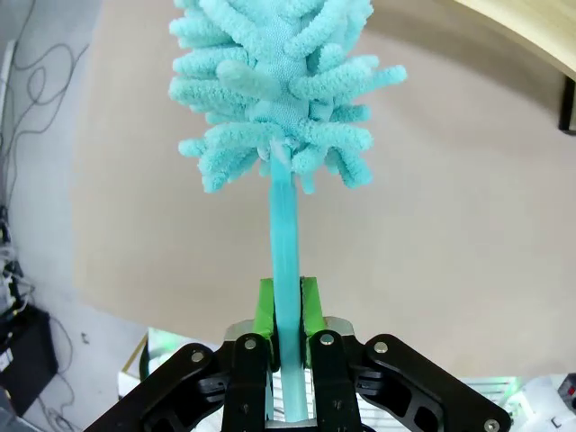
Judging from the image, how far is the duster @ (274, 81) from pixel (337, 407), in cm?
9.9
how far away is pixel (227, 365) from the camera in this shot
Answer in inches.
4.1
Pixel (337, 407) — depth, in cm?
8.0
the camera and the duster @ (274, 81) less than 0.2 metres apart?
yes
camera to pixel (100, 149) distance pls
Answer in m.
0.349
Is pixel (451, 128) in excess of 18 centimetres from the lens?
yes
